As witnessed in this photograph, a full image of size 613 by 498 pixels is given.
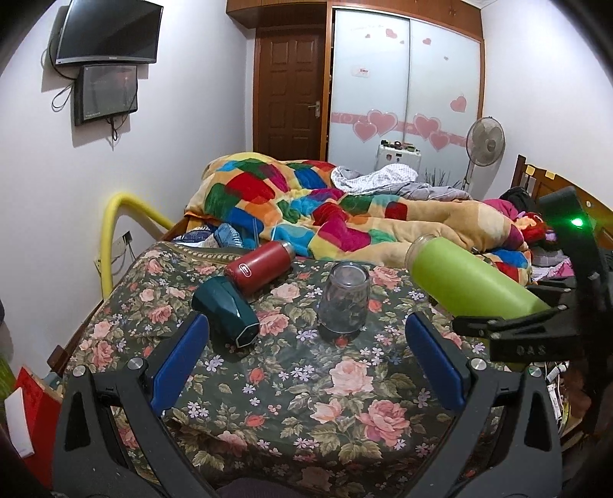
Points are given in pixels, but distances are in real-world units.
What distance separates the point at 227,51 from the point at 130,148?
5.181 ft

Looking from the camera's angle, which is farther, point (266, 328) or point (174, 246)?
point (174, 246)

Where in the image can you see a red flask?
(259, 266)

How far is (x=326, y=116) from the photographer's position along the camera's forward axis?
1.85m

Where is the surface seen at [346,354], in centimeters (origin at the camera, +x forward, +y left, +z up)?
(28.6, -5.2, -14.2)

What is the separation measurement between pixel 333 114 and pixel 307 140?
72.9 cm

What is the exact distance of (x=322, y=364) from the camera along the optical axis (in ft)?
0.90

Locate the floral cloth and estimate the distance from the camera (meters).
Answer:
(314,383), 0.252 meters

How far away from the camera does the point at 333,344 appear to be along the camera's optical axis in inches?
11.80

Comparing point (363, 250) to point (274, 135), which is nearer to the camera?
point (363, 250)

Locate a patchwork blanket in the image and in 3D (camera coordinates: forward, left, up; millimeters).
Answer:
(307, 207), at (858, 0, 146)

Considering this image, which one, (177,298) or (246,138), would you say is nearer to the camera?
(177,298)

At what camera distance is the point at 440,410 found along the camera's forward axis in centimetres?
20.4

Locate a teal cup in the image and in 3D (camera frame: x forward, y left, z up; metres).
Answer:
(226, 312), at (0.273, 0.100, -0.081)

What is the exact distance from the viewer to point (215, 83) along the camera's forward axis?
1667 mm

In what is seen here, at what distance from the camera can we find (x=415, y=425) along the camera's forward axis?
195mm

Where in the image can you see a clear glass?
(345, 303)

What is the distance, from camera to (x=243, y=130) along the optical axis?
2513 mm

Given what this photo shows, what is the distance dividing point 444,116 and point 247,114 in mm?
2190

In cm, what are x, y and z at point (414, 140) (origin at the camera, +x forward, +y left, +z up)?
(184.5, -98.8, 98.3)

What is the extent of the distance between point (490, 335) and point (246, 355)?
0.28 metres

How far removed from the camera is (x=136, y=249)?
3.828ft
